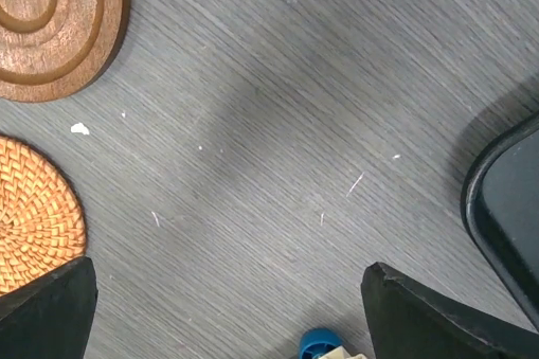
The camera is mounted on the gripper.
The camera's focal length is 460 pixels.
The forward distance from the fingertips along the approach axis to the woven orange-brown coaster at pixel (0, 217) is 9.4 centimetres.
In the left-right direction, the woven orange-brown coaster at pixel (0, 217) is displaced from the claw by 13.9 centimetres to the left.
To line up with the ringed coaster at pixel (22, 14), the gripper must shift left.
